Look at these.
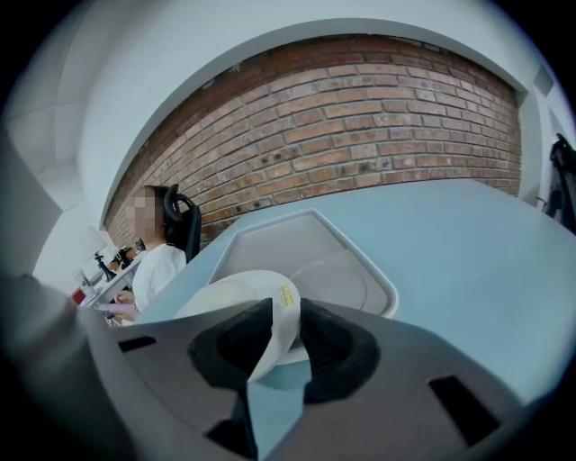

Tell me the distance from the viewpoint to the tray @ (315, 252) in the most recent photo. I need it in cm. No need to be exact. 22 centimetres
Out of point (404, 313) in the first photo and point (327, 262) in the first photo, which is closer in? point (404, 313) in the first photo
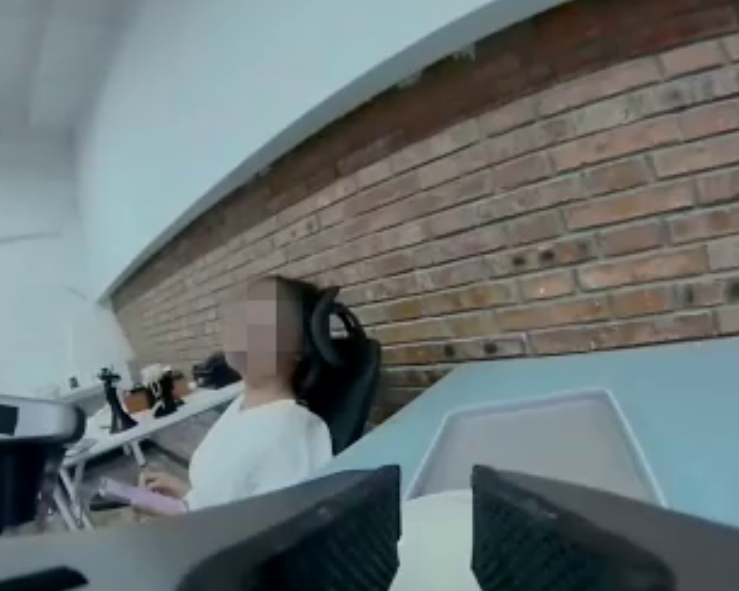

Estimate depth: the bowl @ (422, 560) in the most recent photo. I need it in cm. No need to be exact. 25 centimetres
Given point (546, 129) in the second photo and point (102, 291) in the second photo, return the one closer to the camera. point (546, 129) in the second photo
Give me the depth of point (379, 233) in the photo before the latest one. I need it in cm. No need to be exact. 24 centimetres
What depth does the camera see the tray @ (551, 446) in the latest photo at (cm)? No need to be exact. 36 centimetres
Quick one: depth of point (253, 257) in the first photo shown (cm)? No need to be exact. 26 centimetres
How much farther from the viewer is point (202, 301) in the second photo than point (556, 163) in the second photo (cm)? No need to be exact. 111 centimetres
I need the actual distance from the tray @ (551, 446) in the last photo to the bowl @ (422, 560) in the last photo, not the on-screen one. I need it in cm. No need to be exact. 20 centimetres
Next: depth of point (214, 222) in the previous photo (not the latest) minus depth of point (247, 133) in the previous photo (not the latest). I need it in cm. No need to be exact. 26 centimetres
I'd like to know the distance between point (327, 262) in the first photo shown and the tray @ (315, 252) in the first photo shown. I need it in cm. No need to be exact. 3 centimetres
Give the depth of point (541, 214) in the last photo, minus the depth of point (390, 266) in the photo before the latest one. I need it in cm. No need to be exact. 49 centimetres
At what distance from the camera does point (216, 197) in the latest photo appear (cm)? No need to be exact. 131 centimetres
